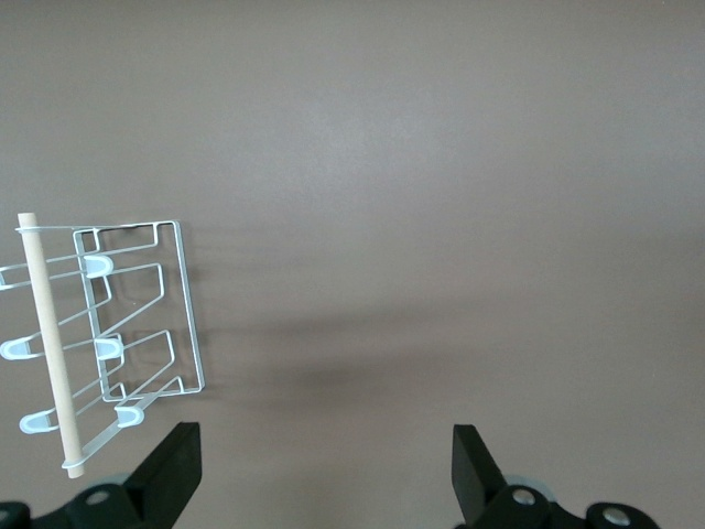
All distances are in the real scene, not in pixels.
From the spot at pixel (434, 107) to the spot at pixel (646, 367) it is 44.8 cm.
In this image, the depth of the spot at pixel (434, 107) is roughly 52.8 cm.
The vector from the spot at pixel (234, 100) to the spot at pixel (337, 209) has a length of 18.5 cm.
